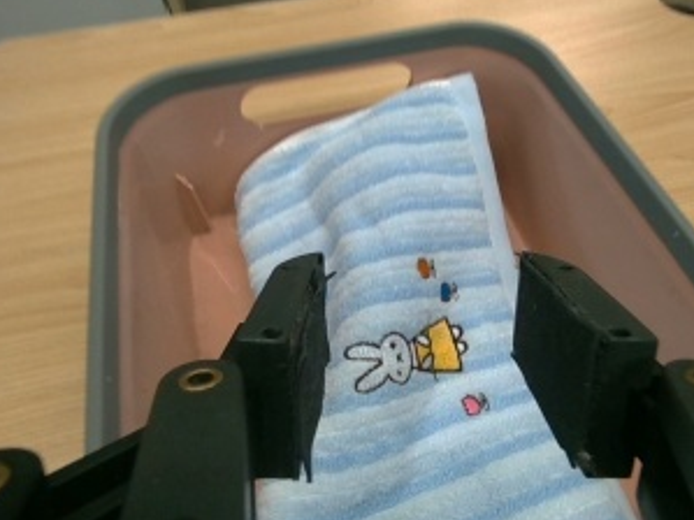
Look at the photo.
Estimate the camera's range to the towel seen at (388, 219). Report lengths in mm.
218 millimetres
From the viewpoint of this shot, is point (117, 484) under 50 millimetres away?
no
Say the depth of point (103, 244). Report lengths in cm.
16.6 centimetres
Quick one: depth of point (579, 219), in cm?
21.7 centimetres
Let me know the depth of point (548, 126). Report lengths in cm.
22.3 centimetres
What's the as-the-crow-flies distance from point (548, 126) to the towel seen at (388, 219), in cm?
8.4 centimetres
